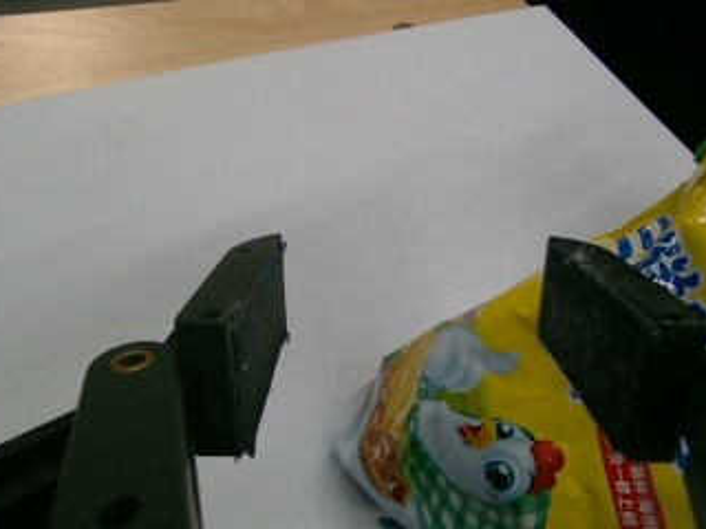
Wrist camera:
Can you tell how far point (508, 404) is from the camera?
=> 15.8 cm
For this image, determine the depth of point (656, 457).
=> 7.3 cm
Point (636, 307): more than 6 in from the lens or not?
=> no
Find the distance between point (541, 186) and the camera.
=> 38.9 cm
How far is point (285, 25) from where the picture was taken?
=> 40.2 cm
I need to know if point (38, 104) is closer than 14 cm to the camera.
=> no
